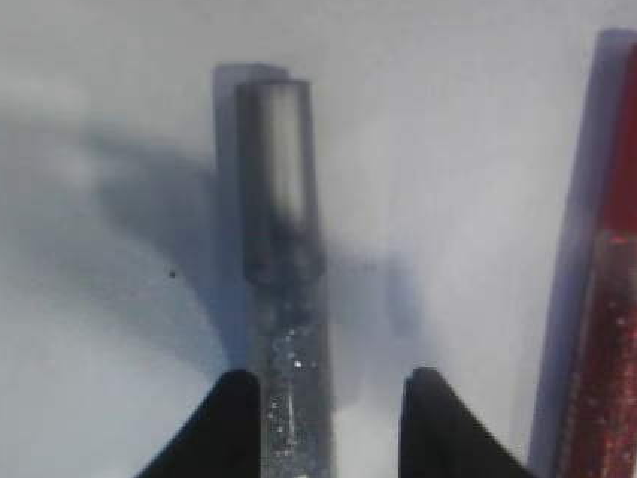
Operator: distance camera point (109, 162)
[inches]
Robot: About 4.8 inches from the camera.
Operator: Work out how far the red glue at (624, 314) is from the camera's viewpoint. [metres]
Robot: It's roughly 0.133 metres from the lens.
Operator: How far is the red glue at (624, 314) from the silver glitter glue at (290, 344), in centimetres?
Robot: Close to 6.1 centimetres.
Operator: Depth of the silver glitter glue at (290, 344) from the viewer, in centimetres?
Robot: It's about 12.6 centimetres away.
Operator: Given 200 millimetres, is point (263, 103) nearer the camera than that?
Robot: Yes.
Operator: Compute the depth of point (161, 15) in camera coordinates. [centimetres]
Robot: Maybe 11.7 centimetres.
